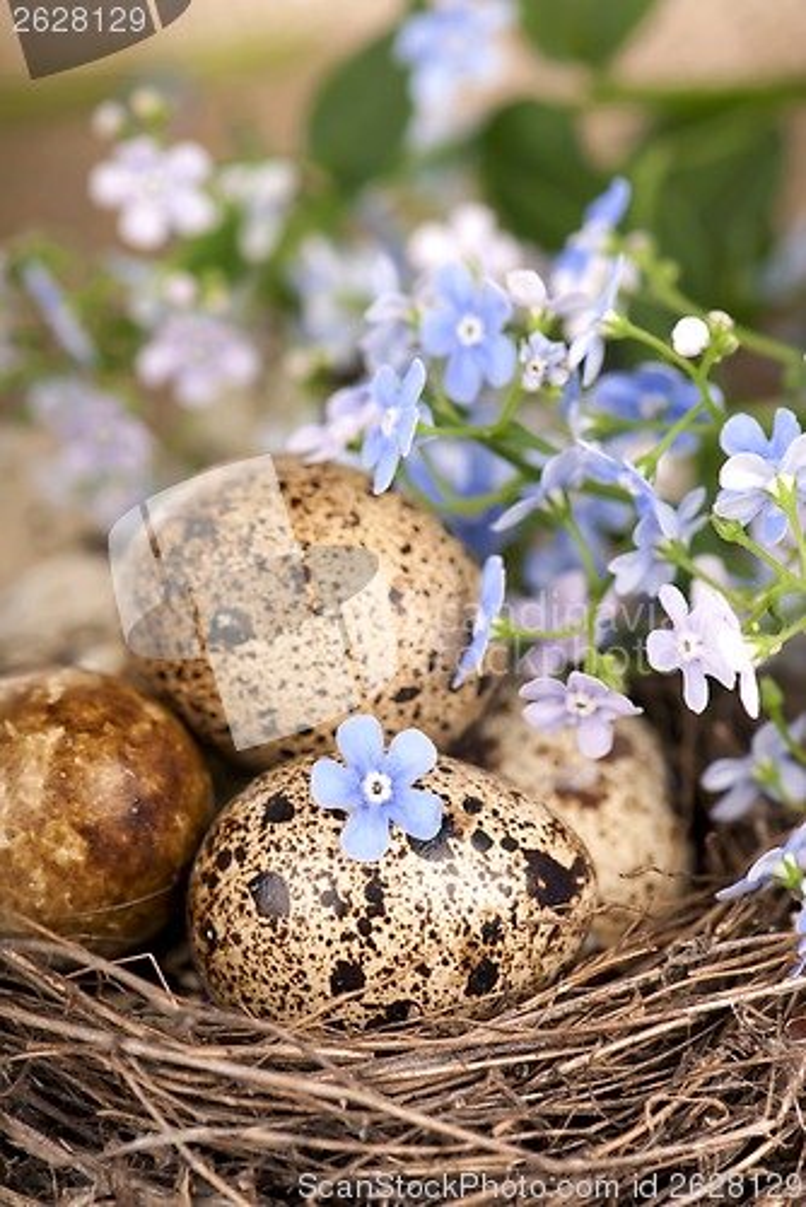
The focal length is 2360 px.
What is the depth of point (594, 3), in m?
0.257
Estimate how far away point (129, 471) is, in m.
0.245
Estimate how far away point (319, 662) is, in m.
0.185
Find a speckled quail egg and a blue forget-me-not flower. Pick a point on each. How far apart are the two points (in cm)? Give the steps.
Speckled quail egg: at (387, 906), depth ≈ 17.2 cm
Blue forget-me-not flower: at (377, 785), depth ≈ 17.1 cm
Gap in the image plane ≈ 0.9 cm
Depth gap = 17.2 - 17.1 = 0.1 cm
Straight-line distance = sqrt(gap in the image plane^2 + depth gap^2) = sqrt(0.9^2 + 0.1^2) = 0.9 cm
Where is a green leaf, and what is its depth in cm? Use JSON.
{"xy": [713, 199], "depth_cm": 27.8}
